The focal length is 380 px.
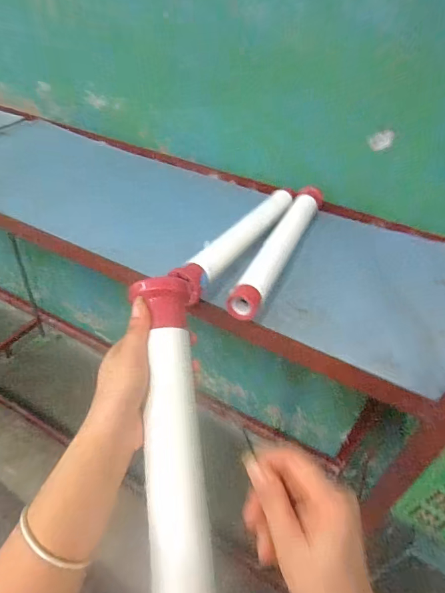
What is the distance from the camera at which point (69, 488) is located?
27.0 centimetres

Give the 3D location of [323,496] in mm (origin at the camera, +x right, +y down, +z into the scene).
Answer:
(65, 130, 243)

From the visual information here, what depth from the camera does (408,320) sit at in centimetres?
60.9

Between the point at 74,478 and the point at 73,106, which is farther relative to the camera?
the point at 73,106

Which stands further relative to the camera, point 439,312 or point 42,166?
point 42,166

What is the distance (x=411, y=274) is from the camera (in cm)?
71.7

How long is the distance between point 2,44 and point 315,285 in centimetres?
120.7

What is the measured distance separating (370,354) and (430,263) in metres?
0.32

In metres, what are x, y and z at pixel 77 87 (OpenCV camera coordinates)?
(-0.420, -0.605, 1.090)

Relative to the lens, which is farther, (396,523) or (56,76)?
(56,76)

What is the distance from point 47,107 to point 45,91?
0.05 meters

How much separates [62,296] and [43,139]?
0.88m

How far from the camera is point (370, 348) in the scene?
55.8cm

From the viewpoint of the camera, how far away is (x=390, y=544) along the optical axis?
77.4 cm

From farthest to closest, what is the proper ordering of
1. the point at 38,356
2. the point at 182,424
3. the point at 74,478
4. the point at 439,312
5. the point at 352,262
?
the point at 38,356
the point at 352,262
the point at 439,312
the point at 182,424
the point at 74,478

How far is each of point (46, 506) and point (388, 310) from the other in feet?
1.82

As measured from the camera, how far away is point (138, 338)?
1.064 feet

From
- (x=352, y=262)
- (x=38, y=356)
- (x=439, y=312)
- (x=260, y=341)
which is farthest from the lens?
(x=38, y=356)

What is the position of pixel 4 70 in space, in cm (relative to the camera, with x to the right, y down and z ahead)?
(-68.3, -70.8, 117.7)

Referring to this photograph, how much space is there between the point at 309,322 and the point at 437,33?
560 millimetres

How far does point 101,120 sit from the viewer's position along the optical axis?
1086 millimetres

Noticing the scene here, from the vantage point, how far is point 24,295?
1714 millimetres

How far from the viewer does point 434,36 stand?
0.66 meters
